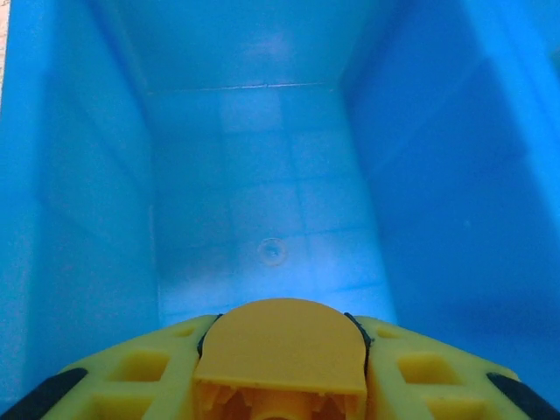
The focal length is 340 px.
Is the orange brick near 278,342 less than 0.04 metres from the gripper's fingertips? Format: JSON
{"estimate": true}
